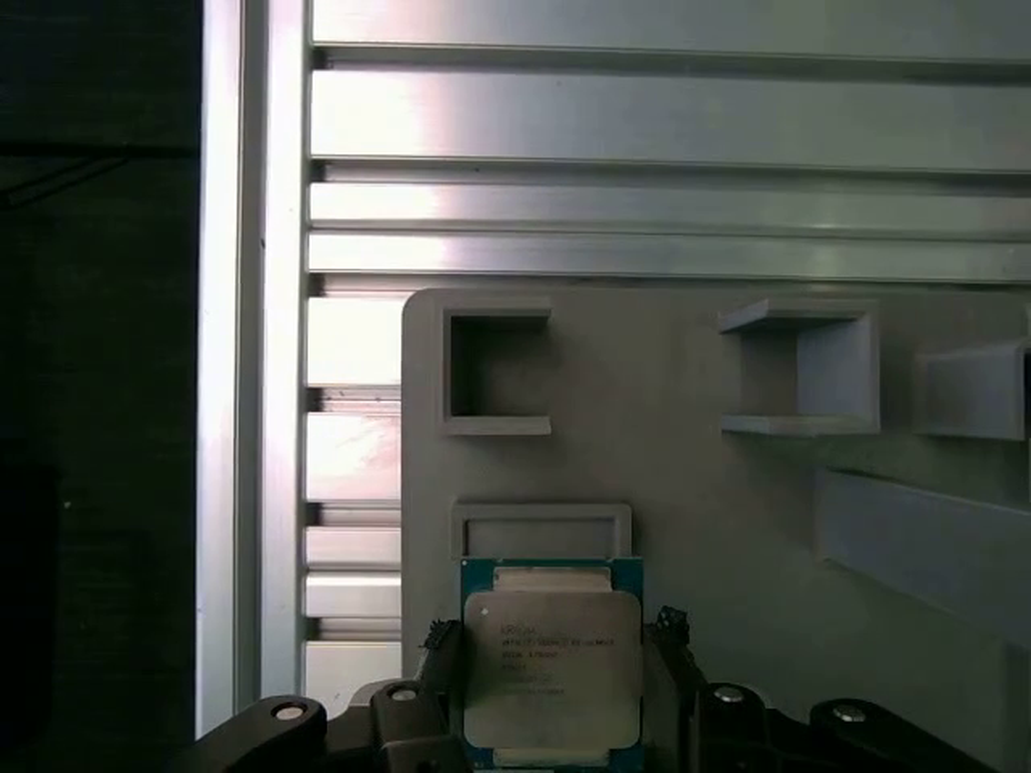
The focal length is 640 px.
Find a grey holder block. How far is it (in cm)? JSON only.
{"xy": [807, 377], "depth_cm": 21.0}
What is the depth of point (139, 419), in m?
1.045
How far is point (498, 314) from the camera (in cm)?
18.5
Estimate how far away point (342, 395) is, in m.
0.223
